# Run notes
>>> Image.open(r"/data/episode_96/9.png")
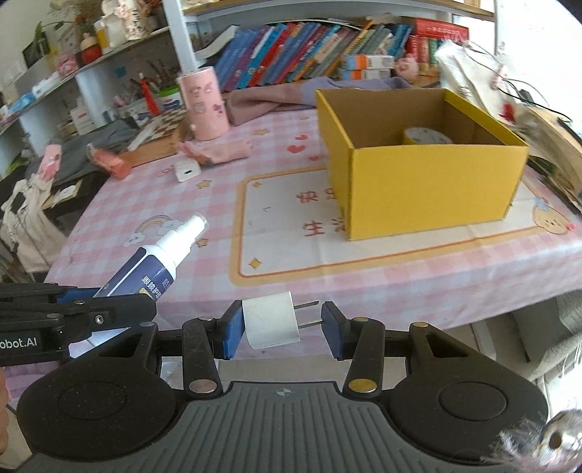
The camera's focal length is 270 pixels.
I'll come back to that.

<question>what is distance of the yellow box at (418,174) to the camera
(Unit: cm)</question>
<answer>About 23.5 centimeters.</answer>
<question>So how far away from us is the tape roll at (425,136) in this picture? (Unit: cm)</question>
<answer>About 39.2 centimeters.</answer>
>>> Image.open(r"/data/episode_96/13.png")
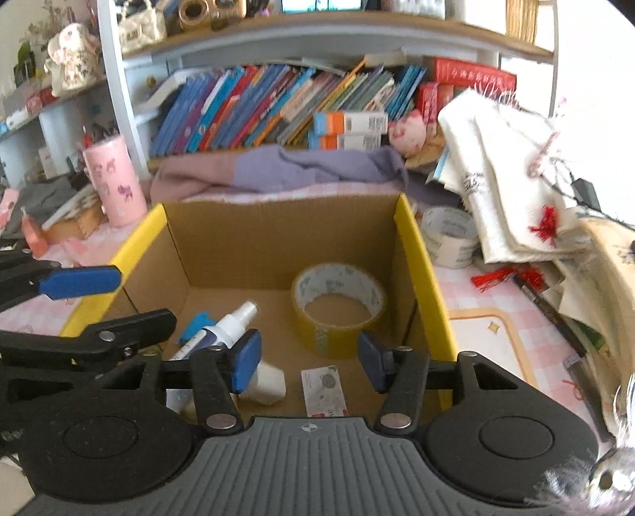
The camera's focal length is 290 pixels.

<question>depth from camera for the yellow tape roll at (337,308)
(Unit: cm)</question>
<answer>About 29.9 centimeters.</answer>
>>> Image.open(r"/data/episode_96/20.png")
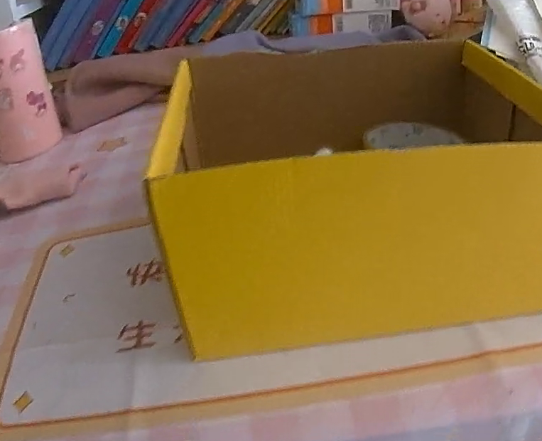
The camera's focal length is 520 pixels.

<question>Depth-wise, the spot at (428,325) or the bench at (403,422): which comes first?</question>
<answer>The bench at (403,422).</answer>
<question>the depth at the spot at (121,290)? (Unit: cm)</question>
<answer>About 35.5 centimeters.</answer>
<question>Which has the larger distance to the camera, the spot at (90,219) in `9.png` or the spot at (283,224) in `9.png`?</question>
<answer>The spot at (90,219) in `9.png`.</answer>
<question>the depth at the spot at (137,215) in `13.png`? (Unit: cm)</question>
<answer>About 48.8 centimeters.</answer>
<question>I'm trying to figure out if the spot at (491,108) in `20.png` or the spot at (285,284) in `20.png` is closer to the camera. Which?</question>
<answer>The spot at (285,284) in `20.png`.</answer>
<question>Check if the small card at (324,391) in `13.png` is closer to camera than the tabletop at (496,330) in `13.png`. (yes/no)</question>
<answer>Yes.</answer>
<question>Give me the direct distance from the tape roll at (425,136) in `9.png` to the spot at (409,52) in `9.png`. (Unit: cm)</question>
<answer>About 45.8 centimeters.</answer>
